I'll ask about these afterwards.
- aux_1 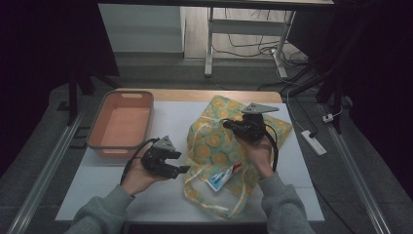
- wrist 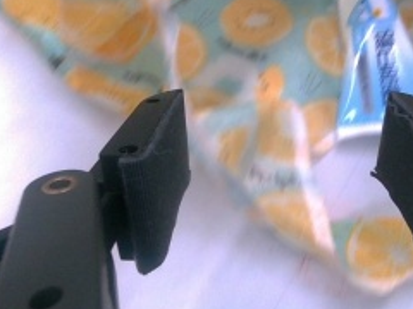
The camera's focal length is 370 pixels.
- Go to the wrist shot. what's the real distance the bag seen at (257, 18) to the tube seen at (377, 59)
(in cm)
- Approximately 8.6 centimetres.
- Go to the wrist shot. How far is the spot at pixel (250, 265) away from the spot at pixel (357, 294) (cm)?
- Close to 5.7 centimetres.
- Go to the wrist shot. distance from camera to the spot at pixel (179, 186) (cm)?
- About 10.3 centimetres from the camera.
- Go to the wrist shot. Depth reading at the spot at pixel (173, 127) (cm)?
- The camera is 10.0 centimetres from the spot at pixel (173, 127).
